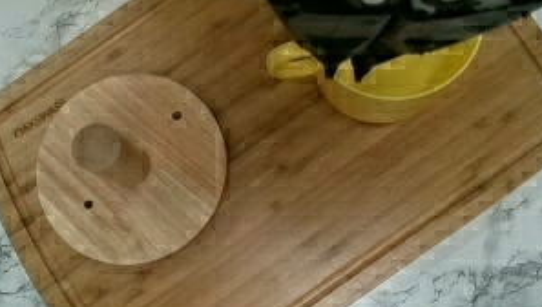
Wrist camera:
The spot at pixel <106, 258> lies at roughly 396 mm from the camera.
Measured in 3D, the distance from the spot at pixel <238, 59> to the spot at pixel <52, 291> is 229 mm.
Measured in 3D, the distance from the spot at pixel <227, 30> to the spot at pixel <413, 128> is 166 mm.
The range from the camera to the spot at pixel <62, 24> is 479 mm.
